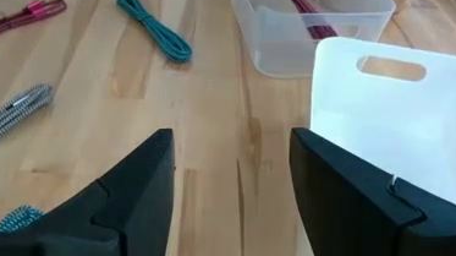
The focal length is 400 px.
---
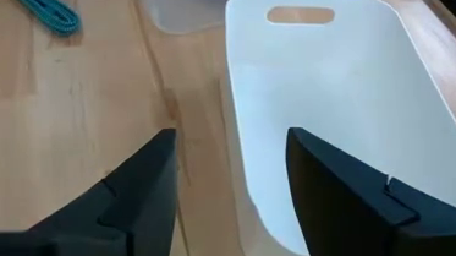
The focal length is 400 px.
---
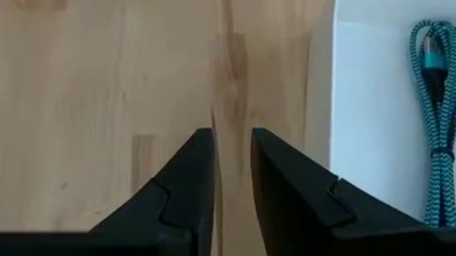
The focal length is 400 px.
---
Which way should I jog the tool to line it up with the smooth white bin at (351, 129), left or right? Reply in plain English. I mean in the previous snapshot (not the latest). The answer is right.
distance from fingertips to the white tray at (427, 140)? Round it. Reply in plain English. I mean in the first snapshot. Close to 32 cm.
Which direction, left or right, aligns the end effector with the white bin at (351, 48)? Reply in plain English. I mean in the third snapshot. Right for the white bin at (351, 48).
